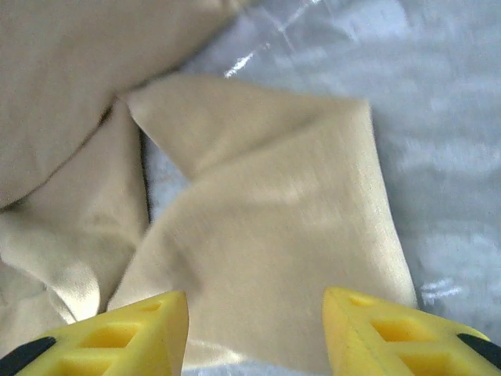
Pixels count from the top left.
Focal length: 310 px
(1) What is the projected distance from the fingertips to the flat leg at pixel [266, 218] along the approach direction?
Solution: 8.0 centimeters
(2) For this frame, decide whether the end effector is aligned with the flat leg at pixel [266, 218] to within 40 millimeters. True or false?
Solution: true
